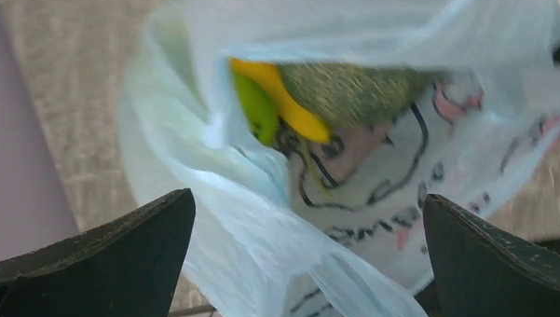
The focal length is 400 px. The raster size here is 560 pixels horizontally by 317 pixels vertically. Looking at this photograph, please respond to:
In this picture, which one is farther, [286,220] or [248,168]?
[248,168]

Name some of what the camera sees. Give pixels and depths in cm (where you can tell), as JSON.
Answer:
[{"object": "banana-shaped fruit", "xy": [289, 107]}, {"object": "green rounded fruit", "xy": [348, 89], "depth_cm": 26.4}]

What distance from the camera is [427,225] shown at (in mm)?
139

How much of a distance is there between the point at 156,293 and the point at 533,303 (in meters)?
0.099

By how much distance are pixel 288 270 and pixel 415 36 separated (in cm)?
12.6

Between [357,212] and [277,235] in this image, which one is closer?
[277,235]

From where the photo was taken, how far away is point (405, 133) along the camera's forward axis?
361 millimetres

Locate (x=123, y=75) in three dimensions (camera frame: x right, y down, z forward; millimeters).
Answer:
(-167, -89, 452)

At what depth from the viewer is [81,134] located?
483mm

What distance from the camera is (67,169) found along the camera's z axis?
0.498 meters

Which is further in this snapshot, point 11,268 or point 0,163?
point 0,163

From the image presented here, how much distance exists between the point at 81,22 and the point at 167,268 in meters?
0.415

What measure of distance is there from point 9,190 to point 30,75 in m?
0.132

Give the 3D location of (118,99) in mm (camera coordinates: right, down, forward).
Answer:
(-174, -65, 459)

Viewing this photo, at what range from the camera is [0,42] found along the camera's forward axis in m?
0.507

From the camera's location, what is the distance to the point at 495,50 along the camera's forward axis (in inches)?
7.09

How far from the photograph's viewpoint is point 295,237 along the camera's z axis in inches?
7.87

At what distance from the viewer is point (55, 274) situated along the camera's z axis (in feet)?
0.260
